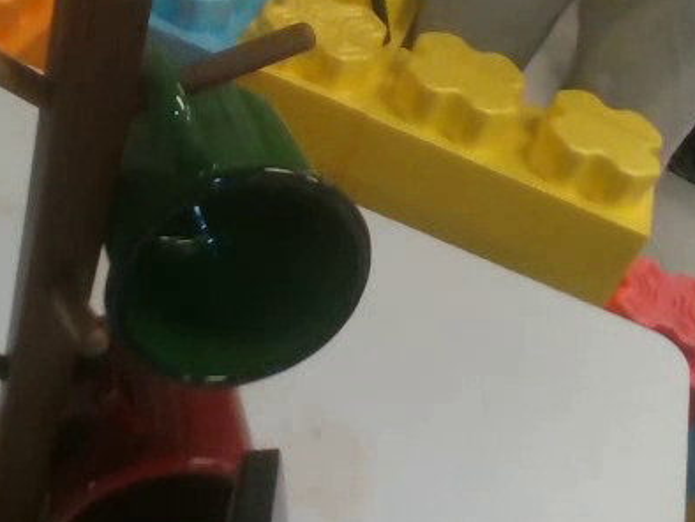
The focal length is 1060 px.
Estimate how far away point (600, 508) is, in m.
0.625
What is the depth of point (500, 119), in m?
1.029
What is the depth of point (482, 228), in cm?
106.3
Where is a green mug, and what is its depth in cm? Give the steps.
Position in the image: (240, 254)
Edges: (205, 382), (271, 107)
Apparent size = √((271 - 205)² + (382 - 107)²) = 283 px
Physical size ≈ 9.9 cm
Distance from the camera = focal length × physical size / apparent size = 1060 × 9.9 / 283 = 37.1 cm
